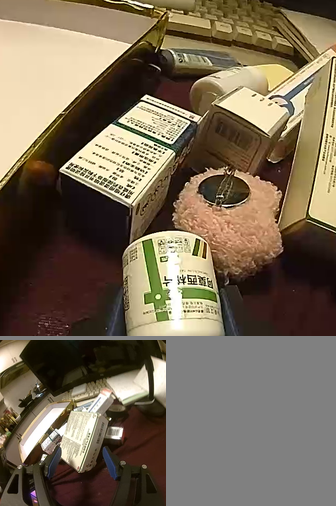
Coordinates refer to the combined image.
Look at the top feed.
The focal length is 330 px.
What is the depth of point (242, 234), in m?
0.132
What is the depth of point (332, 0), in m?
0.332
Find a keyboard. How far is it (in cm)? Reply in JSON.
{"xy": [228, 13], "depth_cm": 32.0}
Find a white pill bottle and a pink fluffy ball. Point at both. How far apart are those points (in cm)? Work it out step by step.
White pill bottle: at (172, 301), depth ≈ 9.4 cm
Pink fluffy ball: at (228, 221), depth ≈ 13.4 cm
Difference in the image plane ≈ 3.3 cm
Depth difference = 13.4 − 9.4 = 4.0 cm
Total distance = √(difference in the image plane² + depth difference²) = √(3.3² + 4.0²) = 5.2 cm
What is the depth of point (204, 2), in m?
0.323
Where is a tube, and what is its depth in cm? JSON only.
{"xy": [196, 61], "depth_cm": 25.5}
